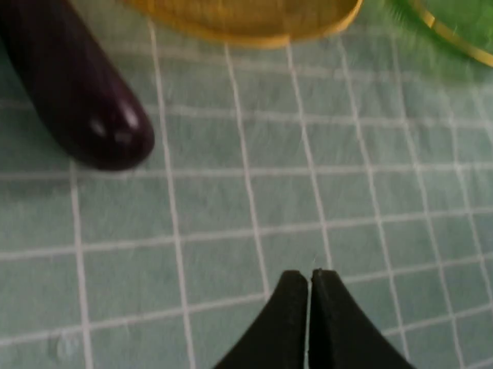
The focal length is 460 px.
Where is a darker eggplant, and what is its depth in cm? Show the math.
Pixel: (90, 110)
Edge pixels: (33, 103), (104, 53)
Apparent size = √((104 - 33)² + (103 - 53)²) = 87 px
Real size ≈ 3.9 cm
Depth = focal length · real size / apparent size = 460 · 3.9 / 87 = 20.6 cm
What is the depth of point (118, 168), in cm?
22.0
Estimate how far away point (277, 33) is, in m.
0.314
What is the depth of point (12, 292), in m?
0.207
